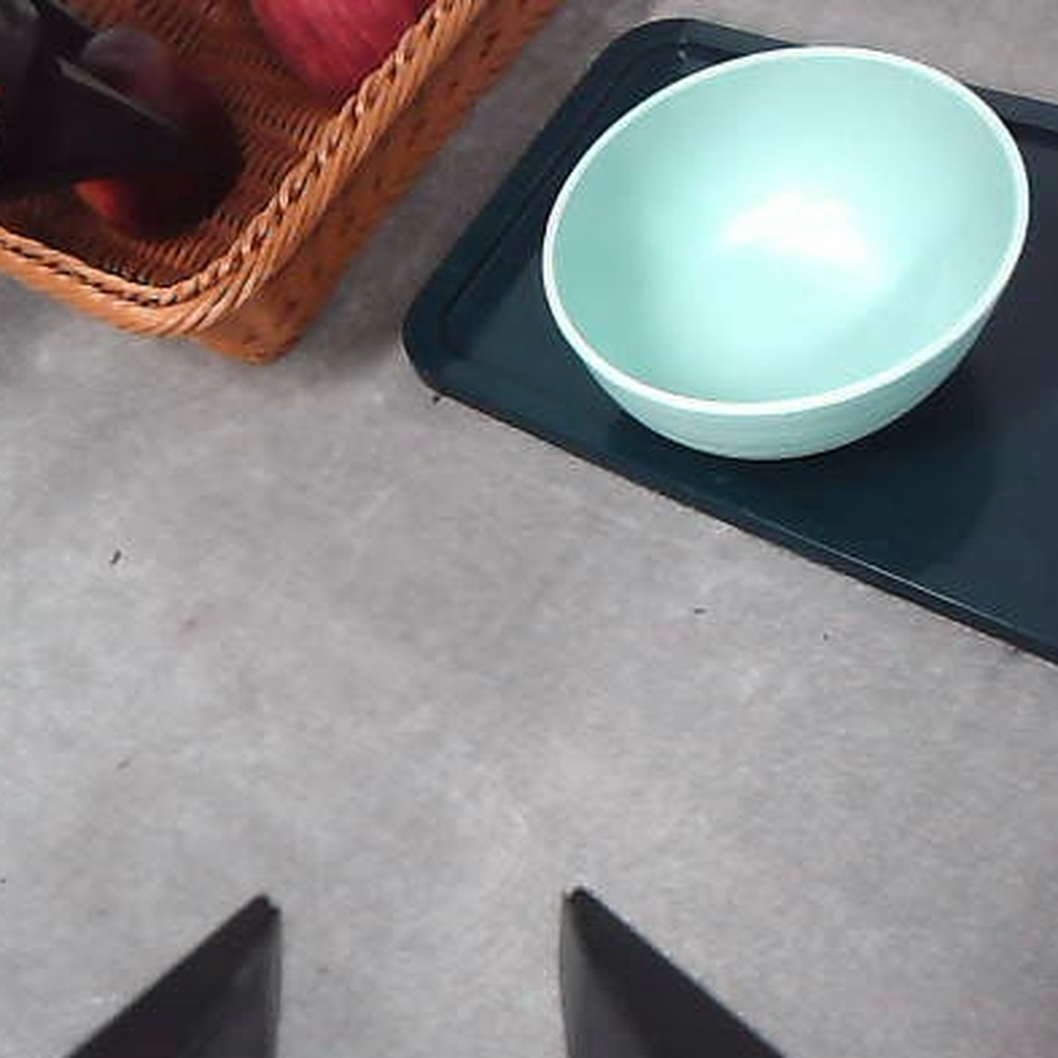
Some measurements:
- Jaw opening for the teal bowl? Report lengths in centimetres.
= 12
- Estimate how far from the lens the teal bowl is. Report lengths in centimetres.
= 37
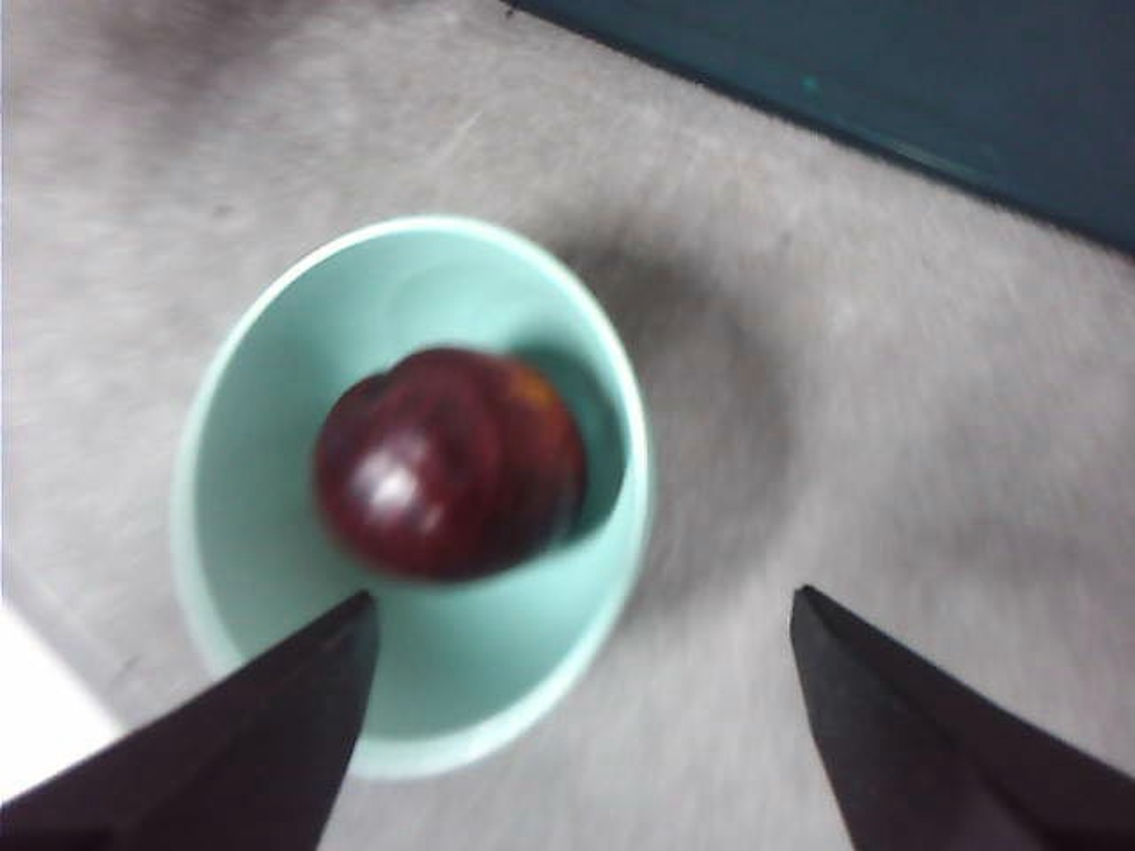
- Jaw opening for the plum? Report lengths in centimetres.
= 6
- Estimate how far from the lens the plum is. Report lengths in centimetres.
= 17
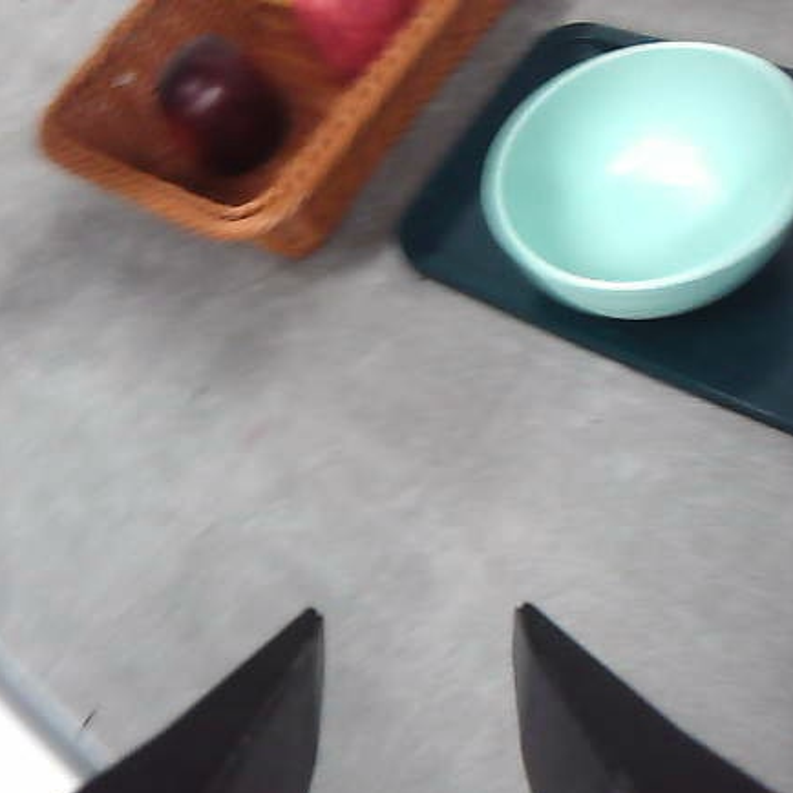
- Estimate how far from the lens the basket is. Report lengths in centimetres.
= 47
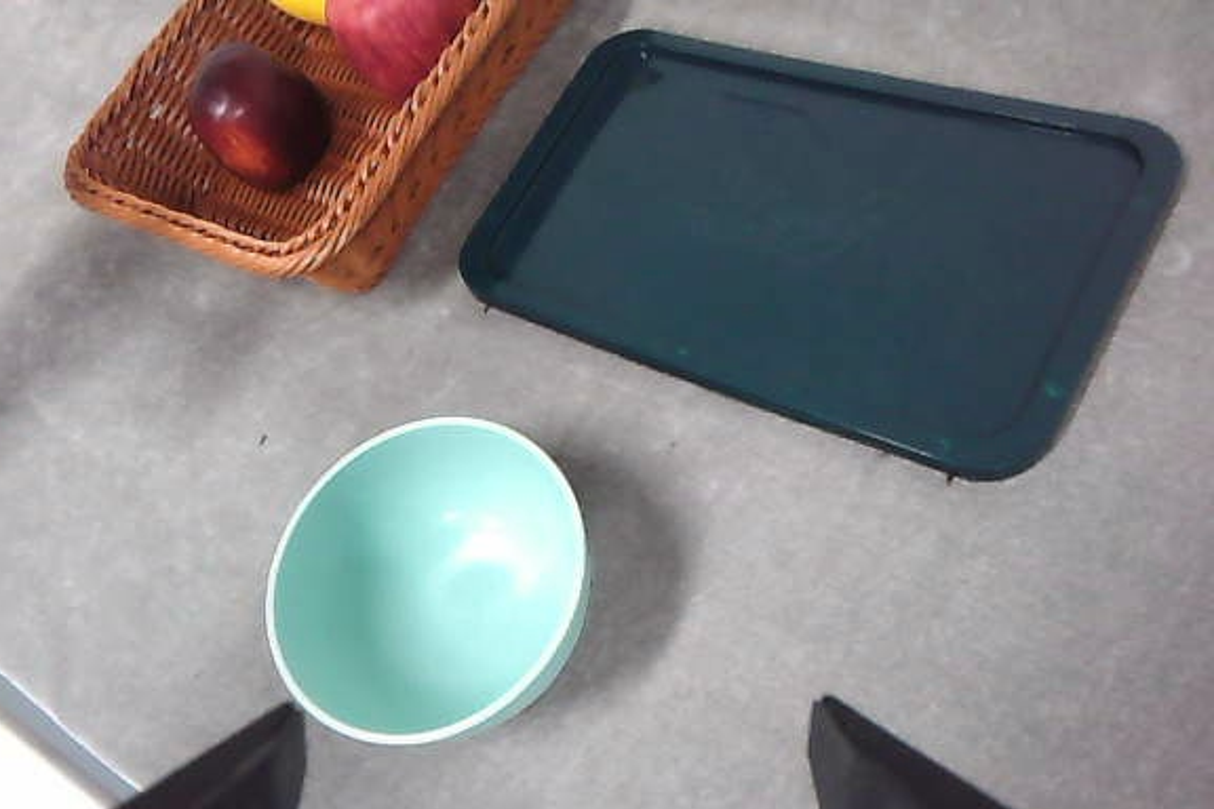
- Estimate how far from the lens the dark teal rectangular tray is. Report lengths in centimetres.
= 38
